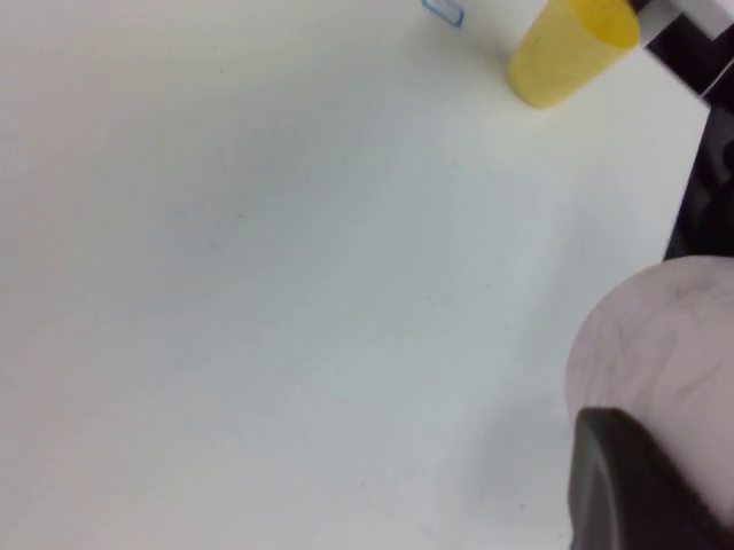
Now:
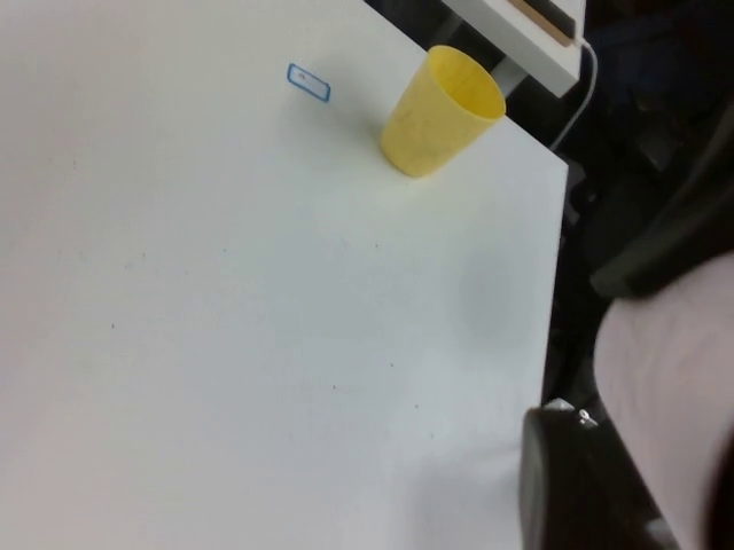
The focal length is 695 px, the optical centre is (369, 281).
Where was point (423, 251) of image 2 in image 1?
[535, 182]
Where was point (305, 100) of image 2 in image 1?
[437, 24]
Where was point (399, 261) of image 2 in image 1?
[508, 189]
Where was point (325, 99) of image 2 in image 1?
[456, 24]
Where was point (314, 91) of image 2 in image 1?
[447, 15]
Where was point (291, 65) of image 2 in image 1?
out of view
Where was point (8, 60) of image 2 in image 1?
out of view
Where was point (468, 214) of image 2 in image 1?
[590, 151]
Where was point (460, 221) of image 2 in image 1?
[580, 157]
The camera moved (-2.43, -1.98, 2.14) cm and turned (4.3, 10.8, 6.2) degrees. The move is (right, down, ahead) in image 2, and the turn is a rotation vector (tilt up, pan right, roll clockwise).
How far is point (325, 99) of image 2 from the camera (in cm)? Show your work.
Match in image 1: (456, 24)
Lens distortion: small
Corrected for the turn = (456, 24) rotated by (-4.3, -10.8, -6.2) degrees = (299, 82)
Disparity in x = 299 − 325 = -26 px
Pixels from centre = 299 − 369 = -70 px
Depth = (focal length × move right − pixels from centre × move ahead) / disparity = (695 × (-2.43) − (-70) × 2.14) / (-26) = (-1688.85 − (-149.8)) / (-26) = -1539.05 / (-26) = 59.2 cm
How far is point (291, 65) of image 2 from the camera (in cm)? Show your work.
Match in image 1: out of view, so can't triangulate
Depth by eye ≈ 59.6 cm
